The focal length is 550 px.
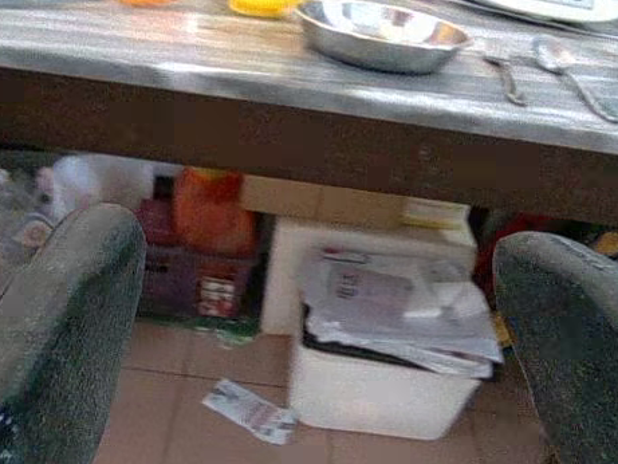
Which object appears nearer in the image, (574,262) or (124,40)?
(574,262)

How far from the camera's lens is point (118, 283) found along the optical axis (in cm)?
8.5

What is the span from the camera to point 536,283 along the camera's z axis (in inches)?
3.62

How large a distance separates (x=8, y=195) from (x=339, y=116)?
0.794 meters

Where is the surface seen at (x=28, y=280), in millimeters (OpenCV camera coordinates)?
(-38, 7, 72)

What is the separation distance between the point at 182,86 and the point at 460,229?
83.8 cm

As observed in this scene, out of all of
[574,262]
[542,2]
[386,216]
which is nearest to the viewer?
[574,262]

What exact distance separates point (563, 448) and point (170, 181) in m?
1.123

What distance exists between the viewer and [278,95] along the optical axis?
1.303ft

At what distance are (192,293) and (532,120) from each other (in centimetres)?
86.2

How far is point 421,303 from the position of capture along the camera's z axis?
0.931 metres

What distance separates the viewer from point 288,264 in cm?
105.9

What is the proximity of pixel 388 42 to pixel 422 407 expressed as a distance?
2.346ft

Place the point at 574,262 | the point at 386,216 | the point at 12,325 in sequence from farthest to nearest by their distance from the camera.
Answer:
the point at 386,216, the point at 574,262, the point at 12,325

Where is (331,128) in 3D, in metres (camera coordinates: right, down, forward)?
(0.017, -0.081, 0.423)

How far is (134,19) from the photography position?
477 millimetres

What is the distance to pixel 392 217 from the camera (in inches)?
41.71

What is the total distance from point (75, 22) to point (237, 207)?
62.9 cm

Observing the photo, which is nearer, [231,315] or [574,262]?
[574,262]

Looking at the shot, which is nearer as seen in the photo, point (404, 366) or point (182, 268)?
point (404, 366)

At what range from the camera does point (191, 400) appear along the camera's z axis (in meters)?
1.024

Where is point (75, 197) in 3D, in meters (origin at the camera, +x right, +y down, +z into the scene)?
(-0.450, -0.066, 1.034)

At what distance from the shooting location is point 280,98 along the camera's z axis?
0.399 m
